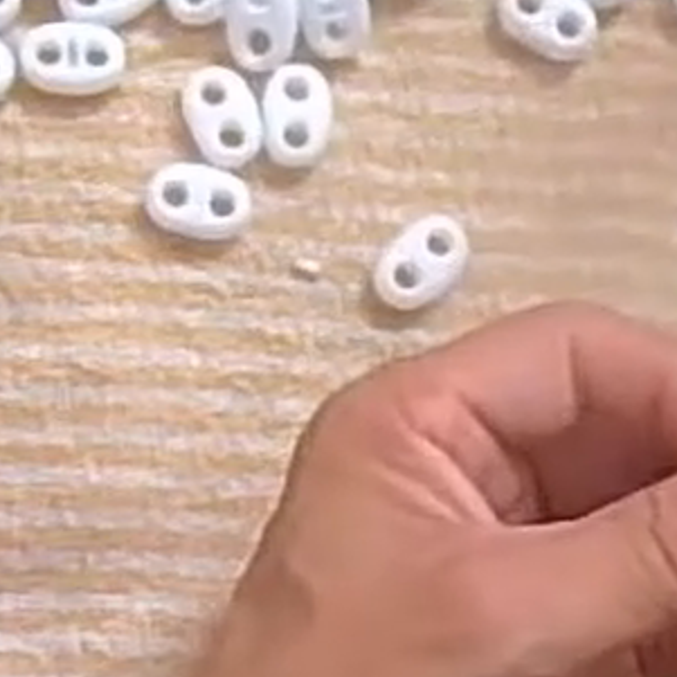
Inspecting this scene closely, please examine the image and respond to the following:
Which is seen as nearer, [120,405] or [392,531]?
[392,531]

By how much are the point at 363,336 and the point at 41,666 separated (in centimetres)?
9.7

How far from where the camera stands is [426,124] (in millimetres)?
383

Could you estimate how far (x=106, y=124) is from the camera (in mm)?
375

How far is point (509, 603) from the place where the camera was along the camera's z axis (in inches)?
10.53

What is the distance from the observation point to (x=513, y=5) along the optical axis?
0.385 m

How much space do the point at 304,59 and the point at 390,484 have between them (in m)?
0.122

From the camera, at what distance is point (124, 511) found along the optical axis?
36.0cm

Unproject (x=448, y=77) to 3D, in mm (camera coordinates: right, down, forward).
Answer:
(24, -57, 385)

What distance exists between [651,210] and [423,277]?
0.174 feet

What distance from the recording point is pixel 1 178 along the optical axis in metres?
0.368

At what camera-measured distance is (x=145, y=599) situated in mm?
355

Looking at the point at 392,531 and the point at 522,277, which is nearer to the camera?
the point at 392,531

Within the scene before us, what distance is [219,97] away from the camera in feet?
1.224

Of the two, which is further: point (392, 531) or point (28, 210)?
point (28, 210)

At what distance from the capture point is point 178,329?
1.208ft

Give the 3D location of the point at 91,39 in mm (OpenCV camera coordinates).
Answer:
(-53, -64, 372)

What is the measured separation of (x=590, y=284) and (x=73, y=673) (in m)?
0.138

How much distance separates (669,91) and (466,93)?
0.045 m

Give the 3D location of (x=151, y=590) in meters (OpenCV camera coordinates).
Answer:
(-0.038, 0.052, 0.356)

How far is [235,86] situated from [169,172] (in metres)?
0.023
